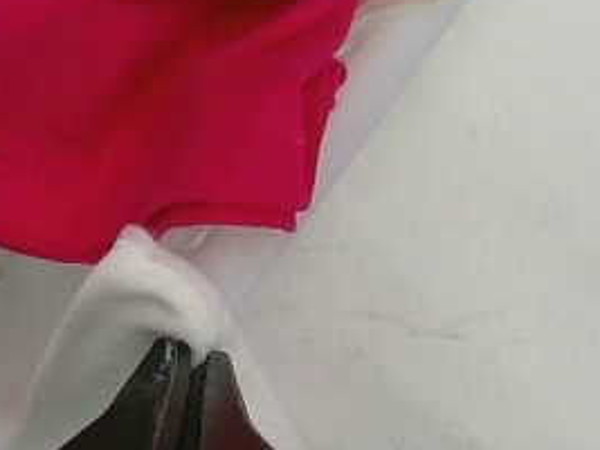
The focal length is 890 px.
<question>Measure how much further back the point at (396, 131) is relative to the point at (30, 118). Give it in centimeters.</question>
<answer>14.0</answer>
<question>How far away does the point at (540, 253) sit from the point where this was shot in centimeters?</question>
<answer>34.4</answer>
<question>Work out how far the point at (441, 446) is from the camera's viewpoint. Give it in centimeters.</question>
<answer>31.5</answer>
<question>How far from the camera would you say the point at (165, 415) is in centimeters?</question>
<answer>10.7</answer>
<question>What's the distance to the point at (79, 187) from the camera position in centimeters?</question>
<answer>19.9</answer>
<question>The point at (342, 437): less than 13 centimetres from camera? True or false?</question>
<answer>False.</answer>
